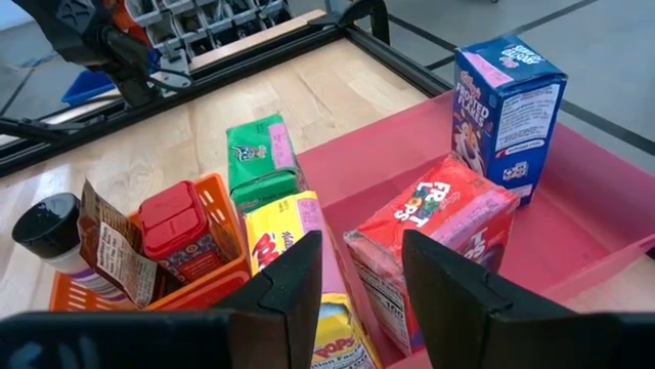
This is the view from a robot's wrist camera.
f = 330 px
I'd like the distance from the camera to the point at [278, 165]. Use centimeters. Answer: 20.1 cm
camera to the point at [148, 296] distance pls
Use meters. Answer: 0.244 m
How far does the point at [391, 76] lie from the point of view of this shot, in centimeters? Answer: 46.6 cm
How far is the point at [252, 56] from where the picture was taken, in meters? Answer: 0.592 m
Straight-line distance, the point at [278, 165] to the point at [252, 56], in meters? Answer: 0.461 m
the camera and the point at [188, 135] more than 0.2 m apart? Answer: yep
